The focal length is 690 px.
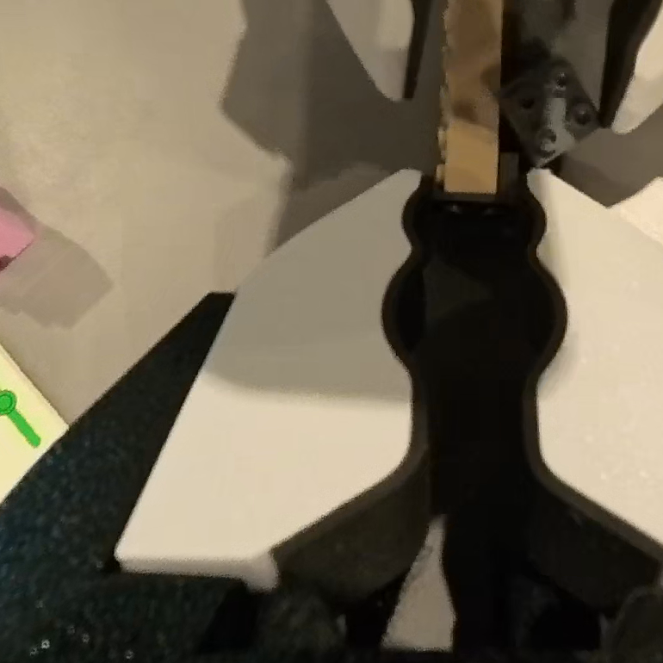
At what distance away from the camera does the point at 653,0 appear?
89mm

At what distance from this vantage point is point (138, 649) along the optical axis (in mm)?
65

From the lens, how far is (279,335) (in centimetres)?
9.2

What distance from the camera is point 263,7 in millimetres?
160

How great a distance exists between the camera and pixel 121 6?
168 millimetres

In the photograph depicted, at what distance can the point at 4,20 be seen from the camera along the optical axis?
6.88 inches

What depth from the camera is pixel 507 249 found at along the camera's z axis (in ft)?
0.455
